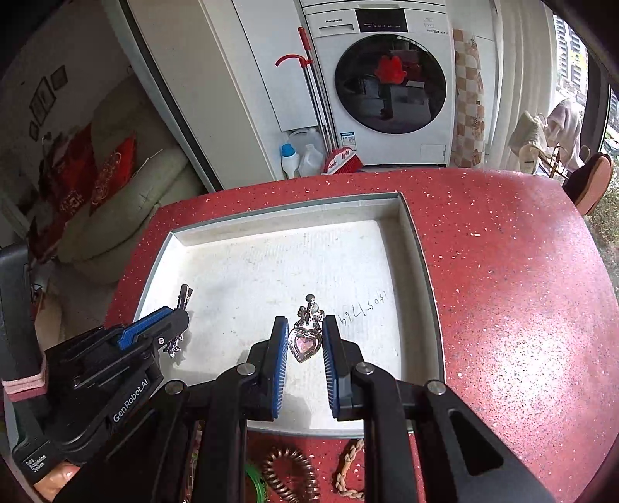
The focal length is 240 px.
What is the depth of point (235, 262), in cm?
26.5
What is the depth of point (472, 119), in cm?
78.1
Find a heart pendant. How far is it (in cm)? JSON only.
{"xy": [304, 343], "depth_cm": 12.0}
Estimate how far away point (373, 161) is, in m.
1.096
